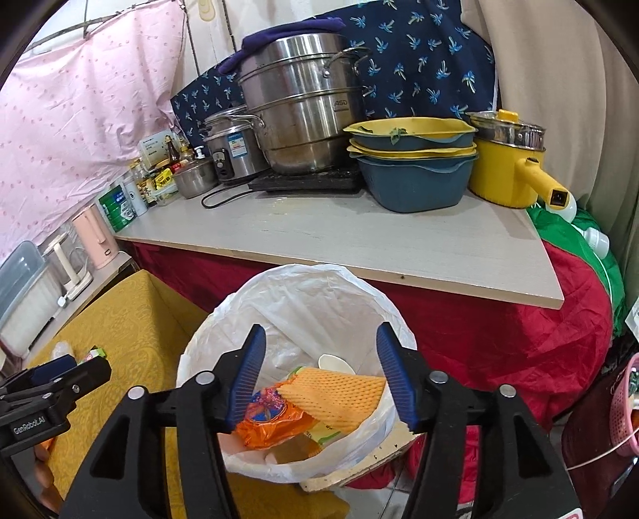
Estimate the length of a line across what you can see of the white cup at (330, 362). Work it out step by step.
Actual span ≈ 5.4 cm
Opposite edges: (318, 360), (350, 366)
Apparent span = √((350 - 318)² + (366 - 360)²) = 33 px
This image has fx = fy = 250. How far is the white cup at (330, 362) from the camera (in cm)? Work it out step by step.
Distance from the camera = focal length × actual span / apparent span = 250 × 5.4 / 33 = 40.9 cm
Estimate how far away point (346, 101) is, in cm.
42.6
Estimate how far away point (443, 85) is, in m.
0.456
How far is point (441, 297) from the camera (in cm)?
38.4
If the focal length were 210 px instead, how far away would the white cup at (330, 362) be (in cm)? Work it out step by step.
Distance from the camera = focal length × actual span / apparent span = 210 × 5.4 / 33 = 34.4 cm
